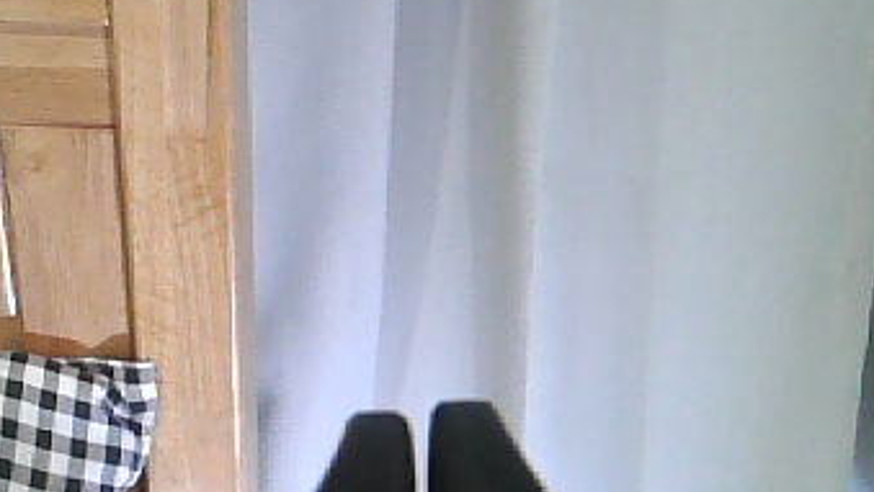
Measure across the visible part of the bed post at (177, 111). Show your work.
True span ≈ 6.6 cm
Opposite edges: (118, 115), (244, 108)
Span in pixels = √((244 - 118)² + (115 - 108)²) = 126 px
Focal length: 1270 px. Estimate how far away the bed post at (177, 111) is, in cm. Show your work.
Distance from the camera = focal length · true span / span in pixels = 1270 · 6.6 / 126 = 66.5 cm
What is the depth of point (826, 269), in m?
0.812
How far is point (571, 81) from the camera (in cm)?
74.1
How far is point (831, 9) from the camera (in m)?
0.758
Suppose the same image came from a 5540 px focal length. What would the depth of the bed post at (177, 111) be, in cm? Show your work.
Distance from the camera = focal length · true span / span in pixels = 5540 · 6.6 / 126 = 290.2 cm
